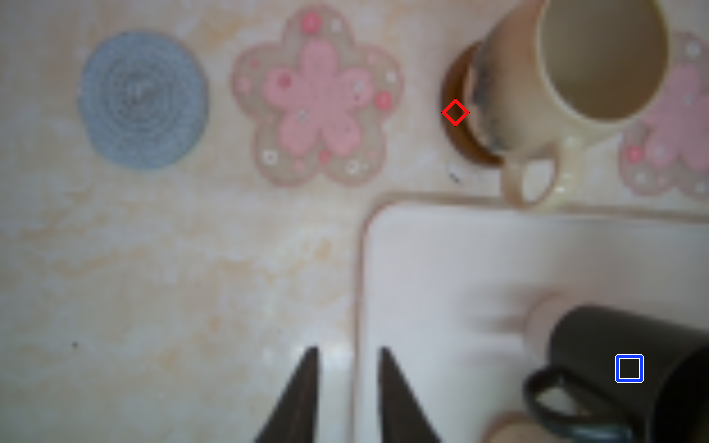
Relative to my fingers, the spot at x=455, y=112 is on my right.
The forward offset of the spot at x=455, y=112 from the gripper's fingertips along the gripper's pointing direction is 0.175 m.
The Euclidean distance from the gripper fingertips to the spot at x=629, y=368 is 0.183 m.
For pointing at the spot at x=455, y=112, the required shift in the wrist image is up.
